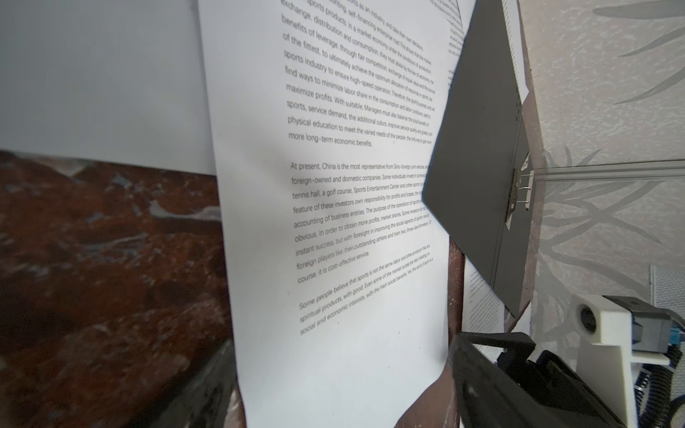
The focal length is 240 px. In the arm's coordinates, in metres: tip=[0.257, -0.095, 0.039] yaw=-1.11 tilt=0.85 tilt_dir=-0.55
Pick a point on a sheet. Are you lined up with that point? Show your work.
Sheet: pixel (329, 76)
Where the gripper would land if it went straight down: (293, 322)
Error right in the image ≈ 0.022 m
Error up in the image ≈ 0.115 m
Image right, in the arm's axes = (cos(yaw), sin(yaw)) = (cos(-1.11), sin(-1.11)) = (0.445, -0.896)
Image up, in the arm's axes = (-sin(yaw), cos(yaw)) = (0.896, 0.445)
Move = error right × image right + error up × image up = 0.022 × (0.445, -0.896) + 0.115 × (0.896, 0.445) = (0.113, 0.031) m
New position = tip + move = (0.257, -0.095) + (0.113, 0.031) = (0.370, -0.064) m
Length of the move = √(0.113² + 0.031²) = 0.117 m
Lined up (within 0.02 m)? 0.117 ≥ 0.02, so no
